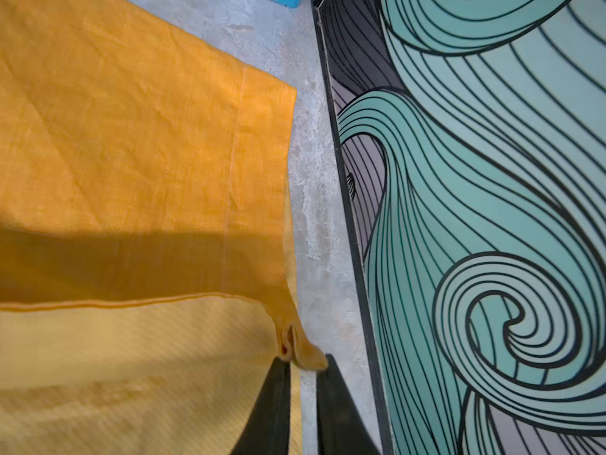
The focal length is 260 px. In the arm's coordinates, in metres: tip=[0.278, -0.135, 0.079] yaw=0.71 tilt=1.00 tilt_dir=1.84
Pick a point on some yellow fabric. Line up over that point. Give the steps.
Yellow fabric: pixel (69, 125)
Going straight down, the gripper lands at: (233, 360)
Error right in the picture ≈ -0.100 m
Error up in the picture ≈ 0.100 m
Picture right, in the arm's axes = (cos(yaw), sin(yaw)) = (cos(0.71), sin(0.71)) = (0.758, 0.652)
Picture up, in the arm's axes = (-sin(yaw), cos(yaw)) = (-0.652, 0.758)
Move = error right × picture right + error up × picture up = -0.100 × (0.758, 0.652) + 0.100 × (-0.652, 0.758) = (-0.141, 0.011) m
Goal = tip + move = (0.278, -0.135) + (-0.141, 0.011) = (0.137, -0.124) m
Distance to move = √((-0.141)² + 0.011²) = 0.141 m
Already lined up (within 0.02 m)? 0.141 ≥ 0.02, so no
